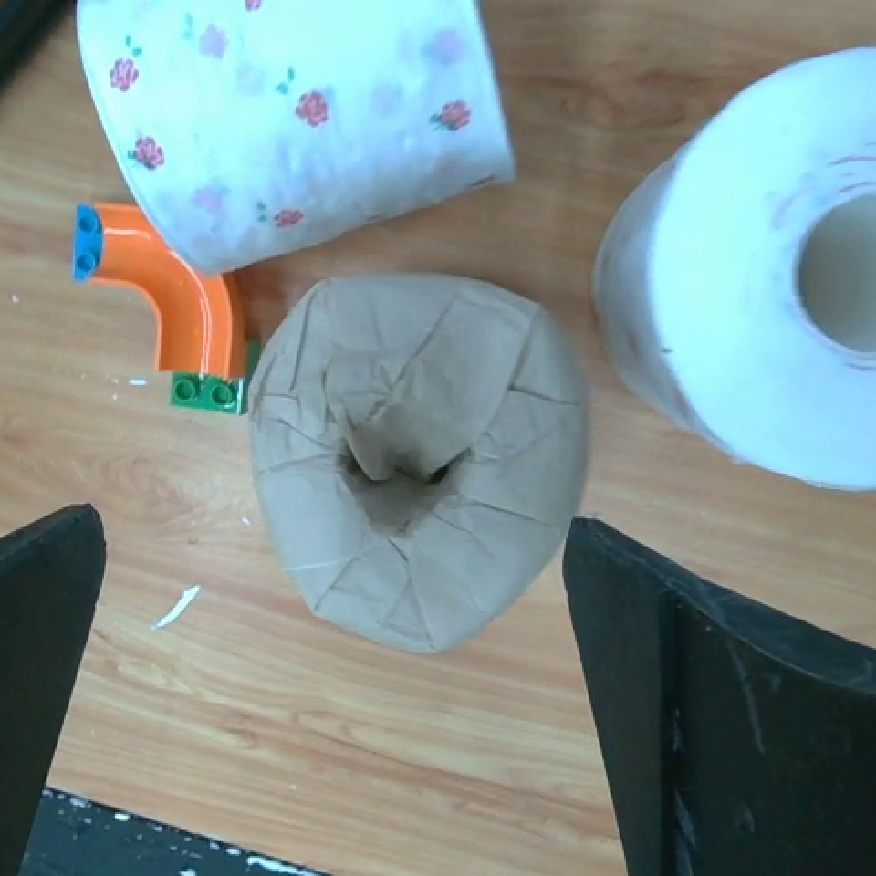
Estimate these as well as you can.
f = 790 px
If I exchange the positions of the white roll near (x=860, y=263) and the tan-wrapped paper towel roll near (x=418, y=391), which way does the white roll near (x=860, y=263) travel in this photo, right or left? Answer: left
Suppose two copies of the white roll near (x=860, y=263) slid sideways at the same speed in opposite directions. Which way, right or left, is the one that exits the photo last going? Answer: left
